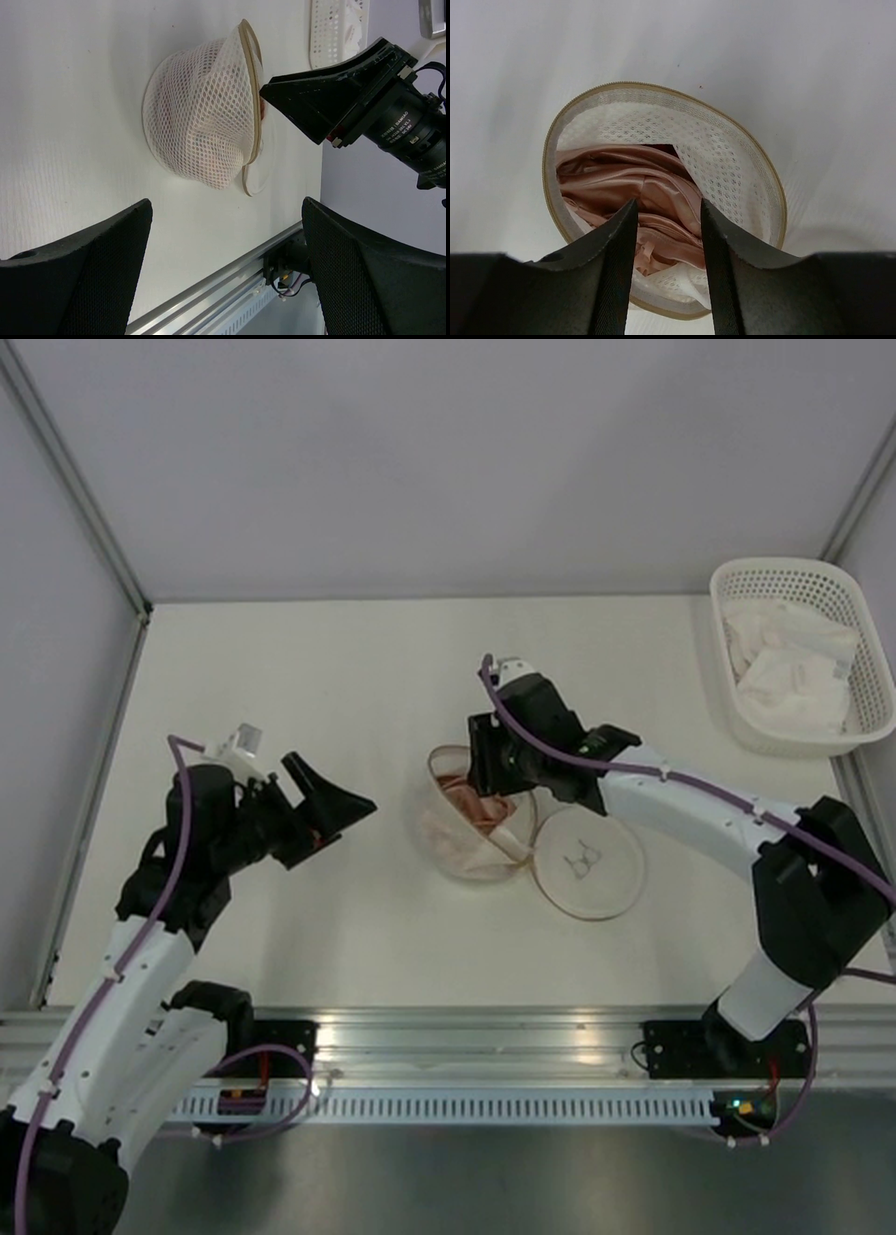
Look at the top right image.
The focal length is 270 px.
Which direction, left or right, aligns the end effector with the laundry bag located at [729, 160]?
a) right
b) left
a
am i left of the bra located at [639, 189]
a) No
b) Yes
a
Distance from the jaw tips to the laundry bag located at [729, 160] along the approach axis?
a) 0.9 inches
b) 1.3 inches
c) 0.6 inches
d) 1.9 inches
b
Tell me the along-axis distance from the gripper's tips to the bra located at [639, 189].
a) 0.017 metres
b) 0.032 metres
b
